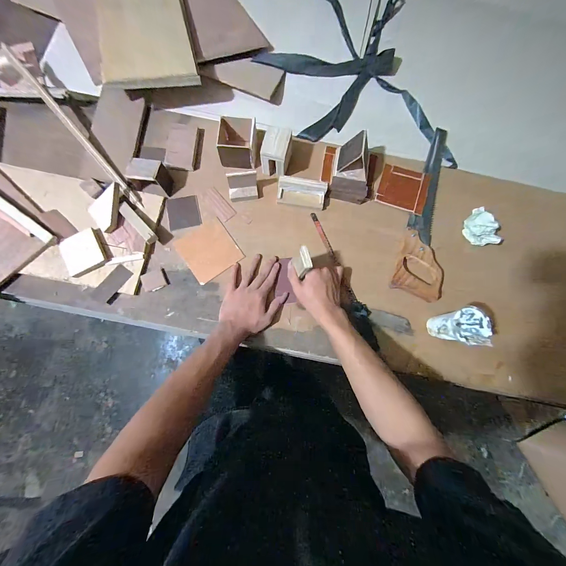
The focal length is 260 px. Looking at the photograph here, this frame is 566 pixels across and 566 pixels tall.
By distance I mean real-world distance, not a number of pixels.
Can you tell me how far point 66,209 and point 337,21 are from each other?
0.750 meters

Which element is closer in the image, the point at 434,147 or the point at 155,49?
the point at 155,49

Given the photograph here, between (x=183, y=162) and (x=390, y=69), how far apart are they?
21.80 inches

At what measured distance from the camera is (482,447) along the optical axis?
1285 mm

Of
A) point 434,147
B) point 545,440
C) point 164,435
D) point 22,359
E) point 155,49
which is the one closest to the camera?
point 164,435

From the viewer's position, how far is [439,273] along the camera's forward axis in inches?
21.61

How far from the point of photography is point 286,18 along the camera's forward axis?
2.028 ft

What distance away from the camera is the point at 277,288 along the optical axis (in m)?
0.538

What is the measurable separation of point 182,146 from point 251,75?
247 mm

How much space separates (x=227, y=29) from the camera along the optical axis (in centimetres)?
59.3

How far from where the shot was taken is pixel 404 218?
57.2 centimetres

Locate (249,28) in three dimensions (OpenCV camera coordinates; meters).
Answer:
(-0.078, -0.602, 0.609)

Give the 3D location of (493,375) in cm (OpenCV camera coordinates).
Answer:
(43.0, 18.8, 52.7)

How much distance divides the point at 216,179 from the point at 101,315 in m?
0.368

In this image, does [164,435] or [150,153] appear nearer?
[164,435]

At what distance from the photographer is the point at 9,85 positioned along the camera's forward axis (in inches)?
22.74

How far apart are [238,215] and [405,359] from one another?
455 millimetres

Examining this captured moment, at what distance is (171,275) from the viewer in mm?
524

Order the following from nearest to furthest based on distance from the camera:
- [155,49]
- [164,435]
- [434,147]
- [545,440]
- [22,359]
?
[164,435]
[155,49]
[434,147]
[22,359]
[545,440]

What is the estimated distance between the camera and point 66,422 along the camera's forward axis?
1.230m

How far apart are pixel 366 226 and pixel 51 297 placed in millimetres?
665

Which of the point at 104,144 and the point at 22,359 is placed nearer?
the point at 104,144

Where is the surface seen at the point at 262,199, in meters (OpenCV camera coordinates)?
(-0.047, -0.186, 0.573)
